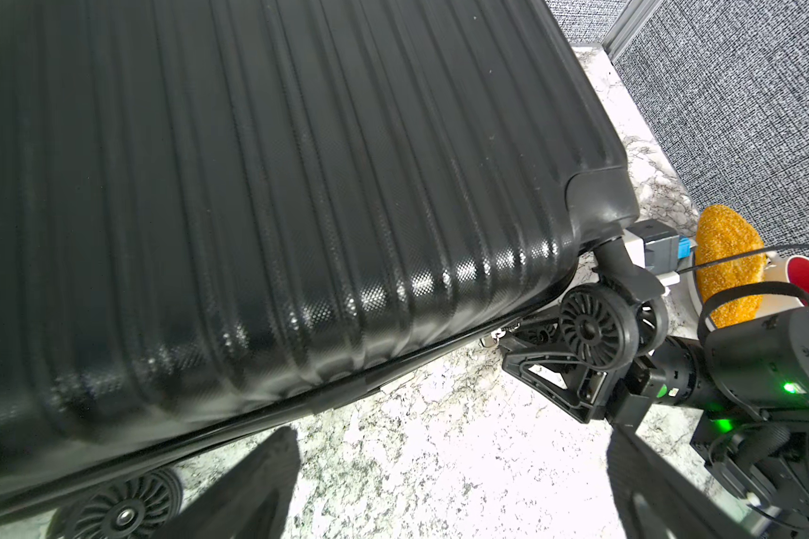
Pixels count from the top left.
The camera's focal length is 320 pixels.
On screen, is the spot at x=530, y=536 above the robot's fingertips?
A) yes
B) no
B
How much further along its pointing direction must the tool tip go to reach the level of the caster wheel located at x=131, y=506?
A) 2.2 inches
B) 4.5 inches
A
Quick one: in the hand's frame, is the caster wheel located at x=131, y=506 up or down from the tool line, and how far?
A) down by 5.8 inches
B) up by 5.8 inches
A
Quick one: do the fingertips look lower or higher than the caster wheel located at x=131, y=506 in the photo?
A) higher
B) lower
A
